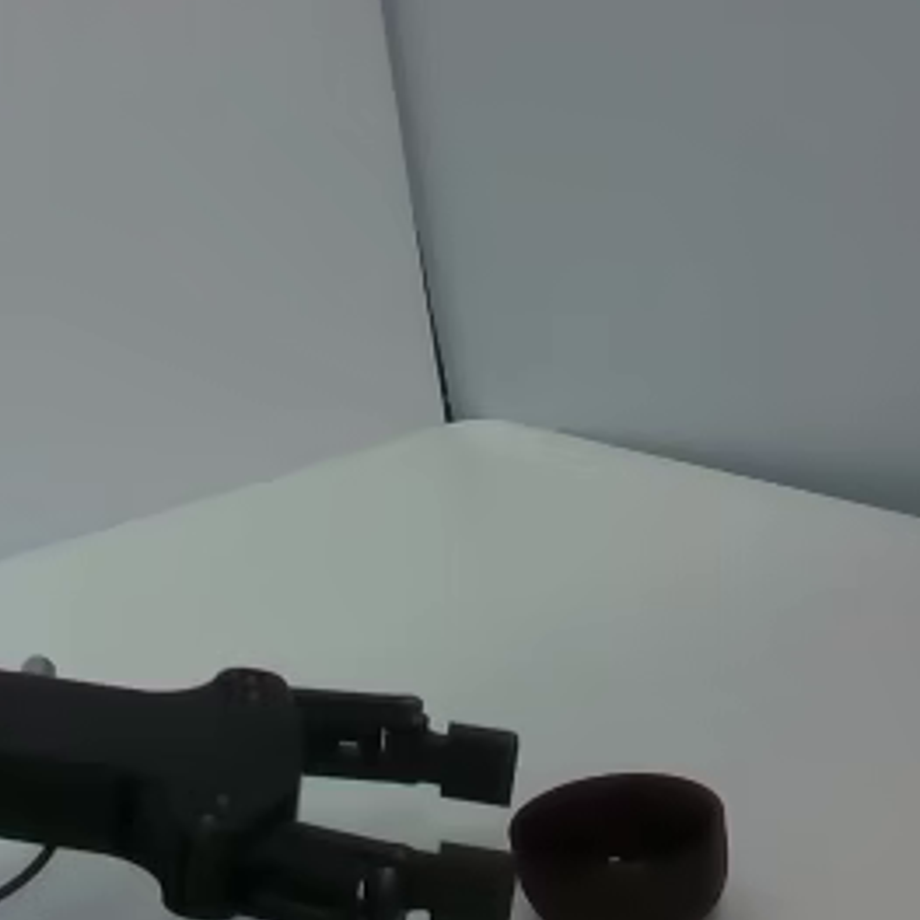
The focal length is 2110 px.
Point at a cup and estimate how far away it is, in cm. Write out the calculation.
Position in the image: (617, 855)
Edge pixels: (515, 865), (725, 865)
Size in pixels = 725 − 515 = 210 px
Real size ≈ 4.8 cm
Depth = focal length × real size ÷ size in pixels = 2110 × 4.8 ÷ 210 = 48.2 cm
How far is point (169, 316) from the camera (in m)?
0.955
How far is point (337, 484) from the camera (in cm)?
95.8
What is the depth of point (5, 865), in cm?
62.3
